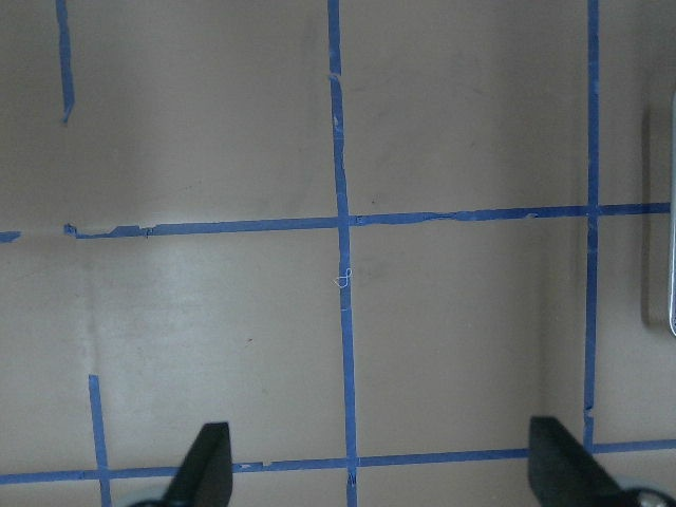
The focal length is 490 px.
- Point column 409, row 427 from point column 339, row 221, distance (cm)? Return JSON.
- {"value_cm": 21.6}
- Point column 177, row 39 from point column 639, row 72, distance (cm)? Return JSON.
- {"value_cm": 42.5}
- Point column 261, row 421 from point column 313, row 45, distance (cm)? Return JSON.
- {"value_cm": 36.0}
